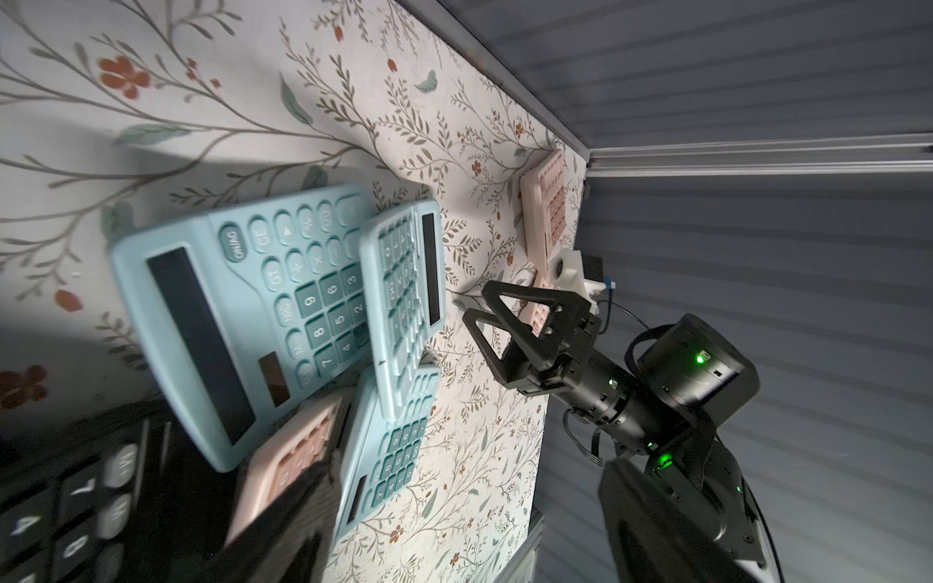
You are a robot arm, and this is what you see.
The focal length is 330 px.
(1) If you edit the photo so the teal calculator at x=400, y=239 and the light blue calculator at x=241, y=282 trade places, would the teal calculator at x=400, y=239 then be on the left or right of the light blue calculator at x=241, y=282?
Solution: Left.
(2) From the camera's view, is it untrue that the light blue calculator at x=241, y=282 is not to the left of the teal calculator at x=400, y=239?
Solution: Yes.
